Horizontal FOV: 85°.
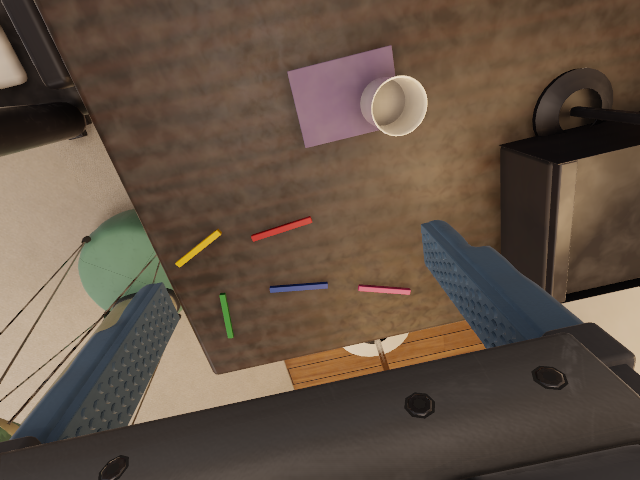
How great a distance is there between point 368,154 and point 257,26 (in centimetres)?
35.5

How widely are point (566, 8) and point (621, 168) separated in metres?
0.355

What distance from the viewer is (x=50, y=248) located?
1676 millimetres

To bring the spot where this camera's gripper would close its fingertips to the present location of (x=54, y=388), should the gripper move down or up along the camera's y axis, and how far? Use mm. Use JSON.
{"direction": "down", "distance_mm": 28}

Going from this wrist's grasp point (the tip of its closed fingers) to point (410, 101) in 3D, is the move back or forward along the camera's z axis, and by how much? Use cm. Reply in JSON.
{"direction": "forward", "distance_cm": 56.8}

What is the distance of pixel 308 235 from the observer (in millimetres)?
909

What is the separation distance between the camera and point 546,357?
2.30 inches

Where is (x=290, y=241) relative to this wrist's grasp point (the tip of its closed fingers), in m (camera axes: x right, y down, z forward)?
(-0.067, -0.010, 0.761)

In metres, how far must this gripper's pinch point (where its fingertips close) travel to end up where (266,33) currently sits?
0.719

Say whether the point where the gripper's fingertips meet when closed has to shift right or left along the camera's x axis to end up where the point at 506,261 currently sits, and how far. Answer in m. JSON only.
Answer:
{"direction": "right", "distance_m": 0.068}

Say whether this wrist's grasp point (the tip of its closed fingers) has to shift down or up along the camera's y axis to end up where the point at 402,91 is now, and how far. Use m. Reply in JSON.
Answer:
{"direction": "up", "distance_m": 0.331}

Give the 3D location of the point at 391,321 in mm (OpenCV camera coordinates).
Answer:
(213, 243, 1042)

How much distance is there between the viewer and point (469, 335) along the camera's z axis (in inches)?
82.23

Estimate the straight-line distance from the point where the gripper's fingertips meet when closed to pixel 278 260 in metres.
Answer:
0.789

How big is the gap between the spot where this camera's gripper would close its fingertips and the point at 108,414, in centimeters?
8.0

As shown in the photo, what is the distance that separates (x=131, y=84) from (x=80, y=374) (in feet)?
2.640

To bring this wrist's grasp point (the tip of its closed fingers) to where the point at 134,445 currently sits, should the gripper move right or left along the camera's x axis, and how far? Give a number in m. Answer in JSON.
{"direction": "left", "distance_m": 0.021}

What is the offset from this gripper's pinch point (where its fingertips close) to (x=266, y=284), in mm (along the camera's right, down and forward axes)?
(-137, 108, 810)

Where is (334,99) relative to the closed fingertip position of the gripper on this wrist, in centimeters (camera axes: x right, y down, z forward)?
(4.1, -31.4, 59.6)

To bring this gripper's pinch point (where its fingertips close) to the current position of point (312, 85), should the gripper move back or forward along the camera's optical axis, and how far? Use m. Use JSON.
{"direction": "forward", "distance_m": 0.582}
